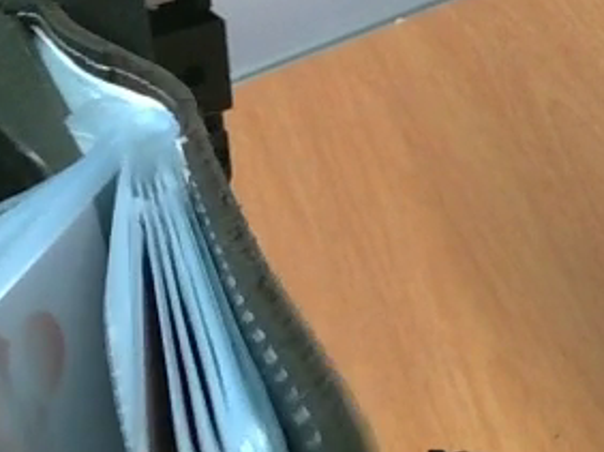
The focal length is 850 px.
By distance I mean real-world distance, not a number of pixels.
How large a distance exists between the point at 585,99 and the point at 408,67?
130 mm

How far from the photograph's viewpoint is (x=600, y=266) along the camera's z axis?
0.48 meters

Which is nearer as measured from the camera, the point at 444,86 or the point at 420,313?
the point at 420,313

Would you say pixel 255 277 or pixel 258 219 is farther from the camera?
pixel 258 219

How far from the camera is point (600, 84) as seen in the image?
1.874 feet

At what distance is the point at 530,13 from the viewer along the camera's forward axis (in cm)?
63.5

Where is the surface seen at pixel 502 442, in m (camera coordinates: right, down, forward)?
(0.098, 0.107, 0.435)

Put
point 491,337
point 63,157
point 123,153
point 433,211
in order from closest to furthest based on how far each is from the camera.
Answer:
point 123,153 < point 63,157 < point 491,337 < point 433,211

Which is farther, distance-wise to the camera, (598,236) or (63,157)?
(598,236)

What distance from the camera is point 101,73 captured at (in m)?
0.14

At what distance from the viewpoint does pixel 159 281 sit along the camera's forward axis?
0.09 meters

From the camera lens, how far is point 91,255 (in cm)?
9.8

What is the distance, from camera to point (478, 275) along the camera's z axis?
0.50m

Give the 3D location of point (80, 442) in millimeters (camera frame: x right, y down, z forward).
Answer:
(-26, 26, 99)

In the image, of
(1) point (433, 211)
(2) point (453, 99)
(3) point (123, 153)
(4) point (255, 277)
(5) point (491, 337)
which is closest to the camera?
(4) point (255, 277)

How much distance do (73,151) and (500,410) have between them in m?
0.35

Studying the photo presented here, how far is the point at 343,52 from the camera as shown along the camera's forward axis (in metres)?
0.67

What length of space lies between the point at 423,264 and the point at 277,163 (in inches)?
5.65

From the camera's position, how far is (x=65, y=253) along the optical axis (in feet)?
0.31

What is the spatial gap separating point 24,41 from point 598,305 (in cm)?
38.2

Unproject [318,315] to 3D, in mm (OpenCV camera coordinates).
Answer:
(9, 54, 513)

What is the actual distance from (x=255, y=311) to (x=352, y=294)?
43.7 cm

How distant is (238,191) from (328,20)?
0.23 metres
